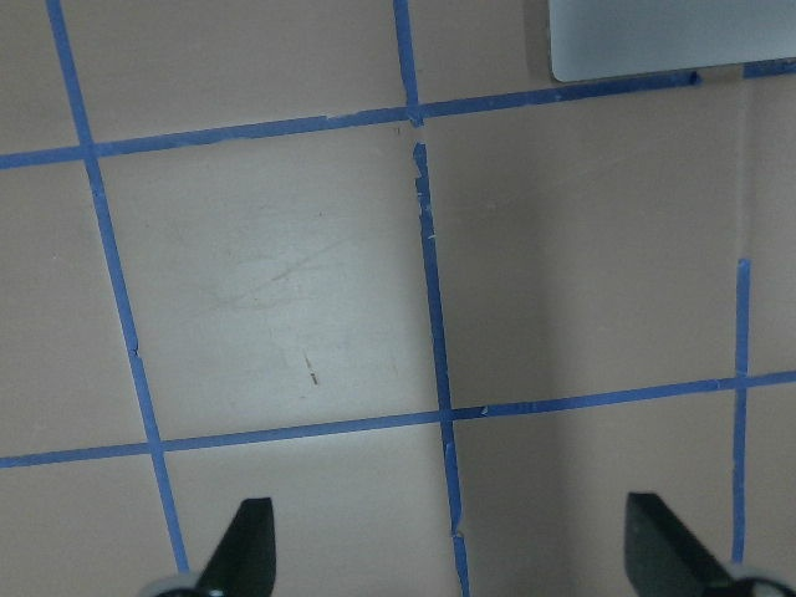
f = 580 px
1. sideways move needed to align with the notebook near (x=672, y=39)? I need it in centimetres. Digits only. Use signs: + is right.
17.4
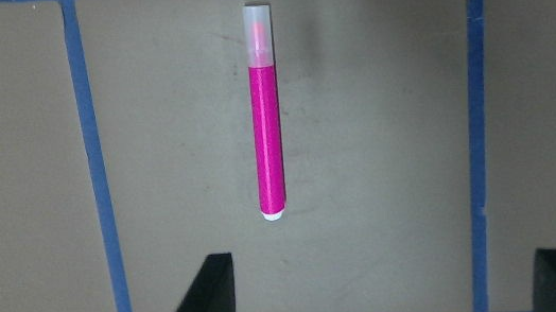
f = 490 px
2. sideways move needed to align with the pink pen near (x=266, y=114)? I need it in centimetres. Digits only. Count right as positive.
-5.9
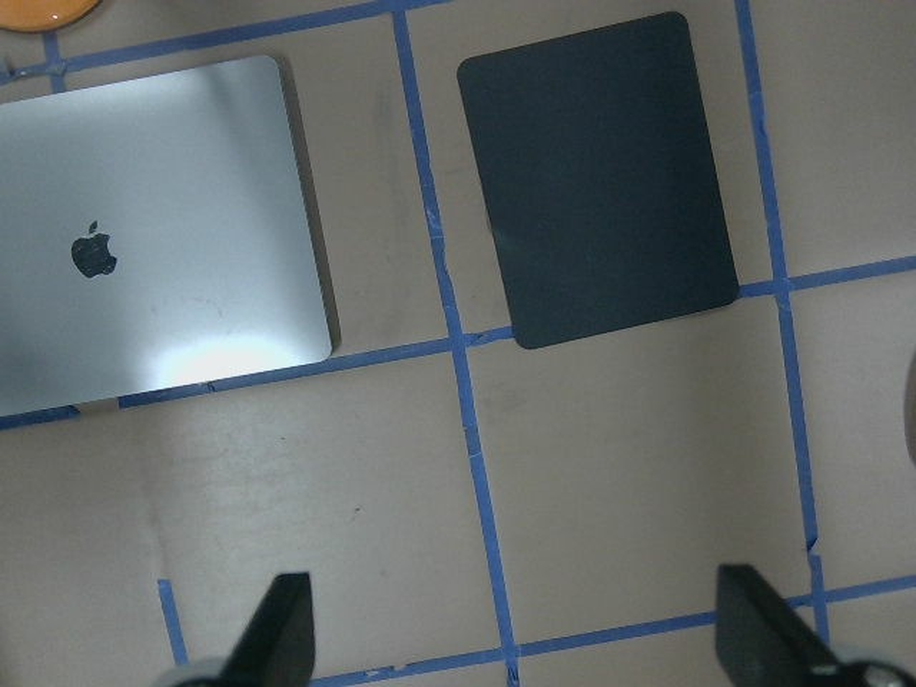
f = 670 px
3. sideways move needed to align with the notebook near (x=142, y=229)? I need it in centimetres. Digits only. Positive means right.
-23.8
